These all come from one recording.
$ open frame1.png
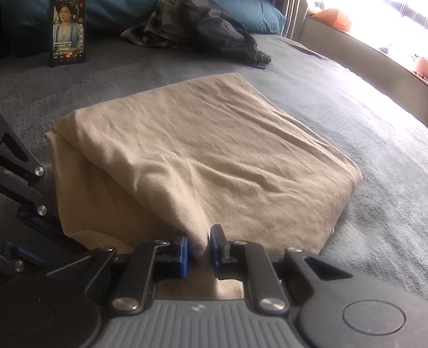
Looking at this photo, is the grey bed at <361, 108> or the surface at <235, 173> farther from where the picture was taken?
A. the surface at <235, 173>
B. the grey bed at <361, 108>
B. the grey bed at <361, 108>

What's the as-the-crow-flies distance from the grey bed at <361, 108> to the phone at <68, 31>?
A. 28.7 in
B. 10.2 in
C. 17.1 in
A. 28.7 in

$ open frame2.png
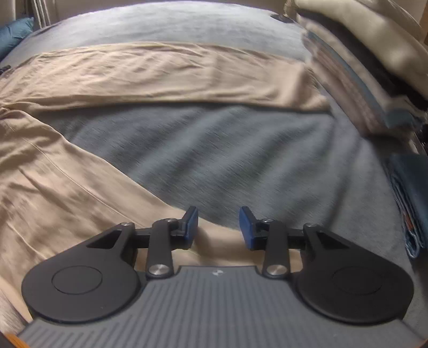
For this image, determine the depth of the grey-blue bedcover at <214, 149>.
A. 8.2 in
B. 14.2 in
A. 8.2 in

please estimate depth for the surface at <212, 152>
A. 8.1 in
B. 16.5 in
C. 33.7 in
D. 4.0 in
A. 8.1 in

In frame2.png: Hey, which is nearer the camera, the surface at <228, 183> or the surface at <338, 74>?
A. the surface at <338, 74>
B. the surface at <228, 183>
B. the surface at <228, 183>

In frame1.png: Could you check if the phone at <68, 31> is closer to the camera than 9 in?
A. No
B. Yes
A. No

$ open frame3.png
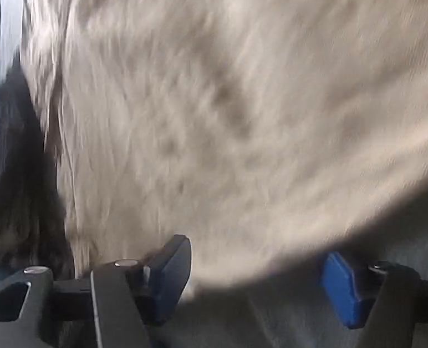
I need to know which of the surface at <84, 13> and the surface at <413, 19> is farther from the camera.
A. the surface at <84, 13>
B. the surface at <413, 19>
A. the surface at <84, 13>

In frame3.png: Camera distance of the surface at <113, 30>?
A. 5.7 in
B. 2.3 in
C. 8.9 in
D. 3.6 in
C. 8.9 in

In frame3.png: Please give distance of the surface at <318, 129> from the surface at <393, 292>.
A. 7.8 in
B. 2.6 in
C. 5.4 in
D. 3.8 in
B. 2.6 in

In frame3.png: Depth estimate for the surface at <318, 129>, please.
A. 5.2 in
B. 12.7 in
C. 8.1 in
A. 5.2 in

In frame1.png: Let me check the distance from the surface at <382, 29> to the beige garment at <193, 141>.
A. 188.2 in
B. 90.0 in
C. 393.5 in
B. 90.0 in

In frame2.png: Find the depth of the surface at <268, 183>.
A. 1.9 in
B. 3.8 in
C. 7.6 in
C. 7.6 in

